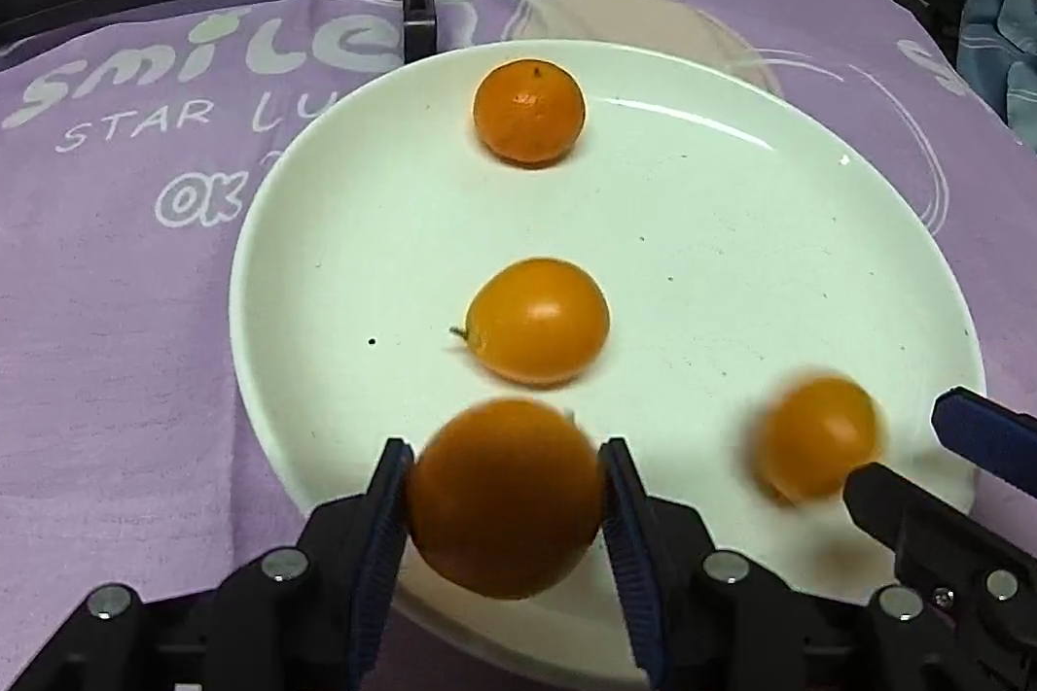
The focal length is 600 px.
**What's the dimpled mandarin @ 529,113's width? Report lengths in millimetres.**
44 millimetres

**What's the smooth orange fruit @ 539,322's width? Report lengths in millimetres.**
39 millimetres

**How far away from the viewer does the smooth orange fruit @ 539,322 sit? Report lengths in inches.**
6.2 inches

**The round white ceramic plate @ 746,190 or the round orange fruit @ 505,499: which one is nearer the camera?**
The round orange fruit

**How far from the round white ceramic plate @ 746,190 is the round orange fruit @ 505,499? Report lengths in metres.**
0.198 metres

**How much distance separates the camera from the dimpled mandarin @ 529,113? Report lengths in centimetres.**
21.7 centimetres

